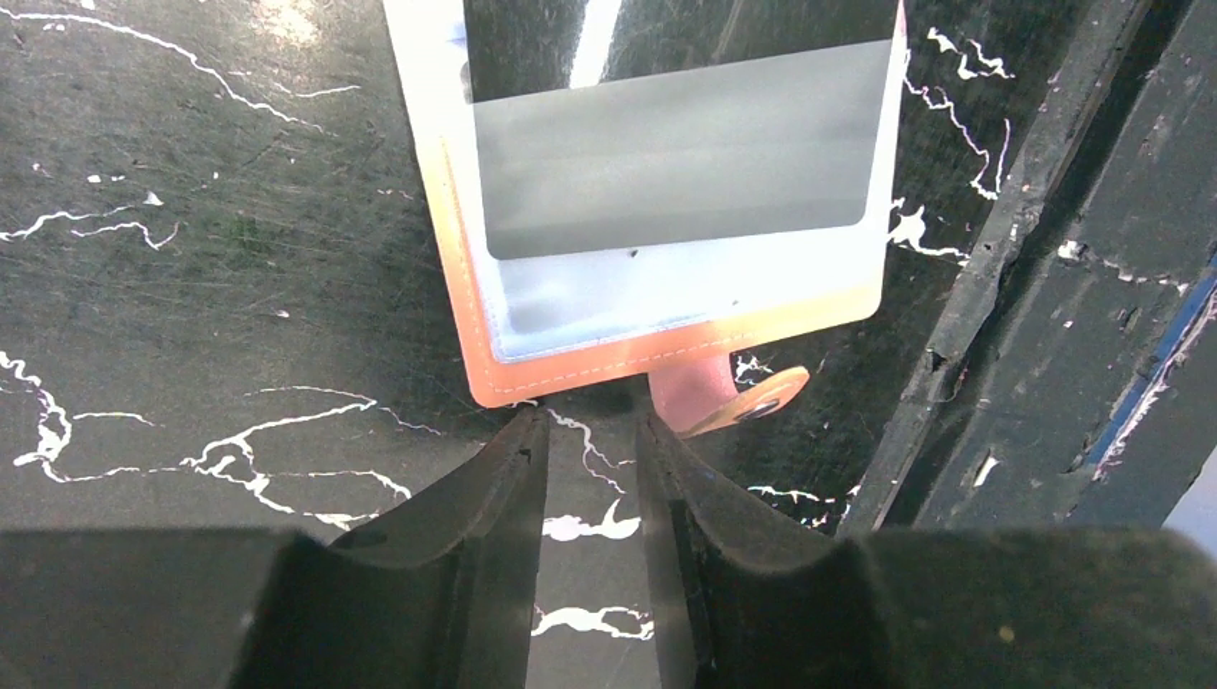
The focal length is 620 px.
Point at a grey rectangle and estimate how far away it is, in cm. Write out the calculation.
Location: (721, 151)
Opposite edges: (680, 72), (701, 238)
Apparent span = √((701 - 680)² + (238 - 72)²) = 167 px
Real span ≈ 3.4 cm
Depth = focal length × real span / apparent span = 620 × 3.4 / 167 = 12.6 cm
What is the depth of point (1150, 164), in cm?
17.4
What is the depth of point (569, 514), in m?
0.165
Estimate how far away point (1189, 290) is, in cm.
19.6
